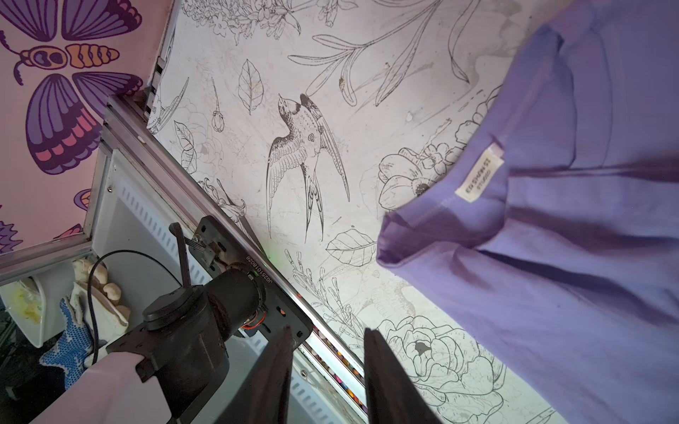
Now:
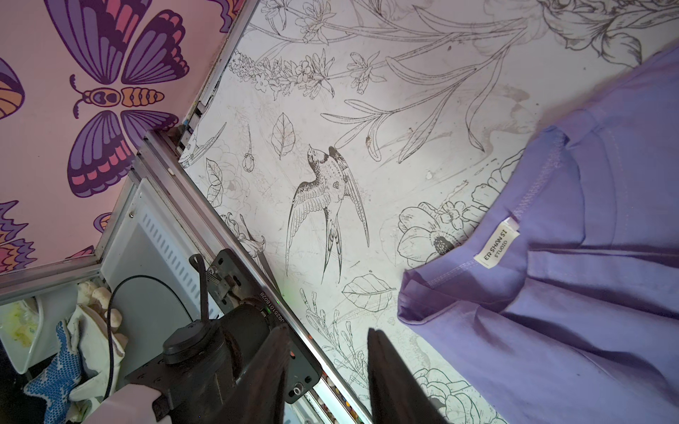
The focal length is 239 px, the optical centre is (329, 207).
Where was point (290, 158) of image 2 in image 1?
[260, 112]
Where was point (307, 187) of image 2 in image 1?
[281, 142]
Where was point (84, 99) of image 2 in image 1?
[23, 60]
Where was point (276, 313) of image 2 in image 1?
[263, 275]
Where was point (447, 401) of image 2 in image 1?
[432, 345]
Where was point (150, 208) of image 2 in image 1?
[127, 181]
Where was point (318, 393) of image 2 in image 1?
[310, 345]
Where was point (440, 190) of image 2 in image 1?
[422, 133]
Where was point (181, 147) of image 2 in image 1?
[148, 112]
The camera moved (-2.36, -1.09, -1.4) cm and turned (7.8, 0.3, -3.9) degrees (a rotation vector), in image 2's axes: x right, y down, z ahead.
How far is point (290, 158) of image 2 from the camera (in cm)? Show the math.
In image 1: (260, 112)
Lens distortion: small
With the camera's turn undone = (260, 112) rotated by (-7.8, -0.3, 3.9) degrees = (267, 144)
Shift in x = 267 - 290 = -23 px
Pixels from centre = 267 - 329 = -62 px
Depth = (focal length × move right - pixels from centre × move ahead) / shift = (239 × (-2.36) - (-62) × (-1.4)) / (-23) = (-564.04 - 86.8) / (-23) = -650.84 / (-23) = 28.3 cm
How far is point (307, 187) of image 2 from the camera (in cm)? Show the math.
In image 1: (281, 142)
Lens distortion: small
With the camera's turn undone = (281, 142) rotated by (-7.8, -0.3, 3.9) degrees = (284, 173)
Shift in x = 284 - 307 = -23 px
Pixels from centre = 284 - 329 = -45 px
Depth = (focal length × move right - pixels from centre × move ahead) / shift = (239 × (-2.36) - (-45) × (-1.4)) / (-23) = (-564.04 - 63) / (-23) = -627.04 / (-23) = 27.3 cm
